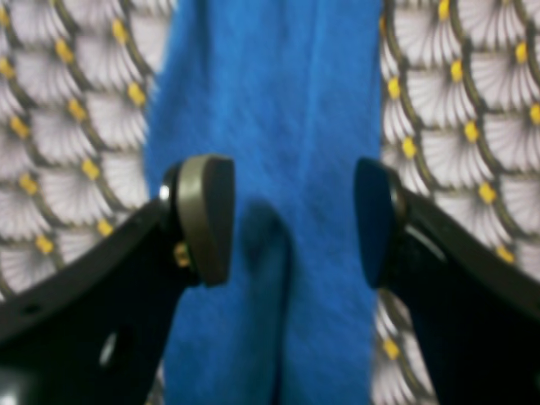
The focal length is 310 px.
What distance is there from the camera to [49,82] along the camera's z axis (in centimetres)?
14.2

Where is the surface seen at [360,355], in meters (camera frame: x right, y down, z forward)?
(0.038, 0.064, 0.125)

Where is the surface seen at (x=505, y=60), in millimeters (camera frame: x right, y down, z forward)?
(100, -60, 123)

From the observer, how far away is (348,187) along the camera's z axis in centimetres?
12.7

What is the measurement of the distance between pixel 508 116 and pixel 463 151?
24 millimetres

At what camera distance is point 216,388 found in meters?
0.131

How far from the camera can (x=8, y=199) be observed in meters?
0.143

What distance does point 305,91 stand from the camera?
13.0cm

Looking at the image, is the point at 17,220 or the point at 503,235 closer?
the point at 503,235

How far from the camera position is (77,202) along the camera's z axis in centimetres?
14.0

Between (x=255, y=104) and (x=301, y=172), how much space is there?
3.5cm

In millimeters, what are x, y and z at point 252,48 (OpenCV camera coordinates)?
(-7, -66, 132)

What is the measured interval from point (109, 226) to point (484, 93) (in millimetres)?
170

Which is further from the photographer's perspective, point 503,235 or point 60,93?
point 60,93

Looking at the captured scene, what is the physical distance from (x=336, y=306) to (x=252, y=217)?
51 millimetres

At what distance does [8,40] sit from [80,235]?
0.093 metres

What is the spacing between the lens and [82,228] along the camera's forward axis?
13.9cm

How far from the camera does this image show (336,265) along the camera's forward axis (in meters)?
0.127

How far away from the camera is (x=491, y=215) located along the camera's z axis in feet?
0.398
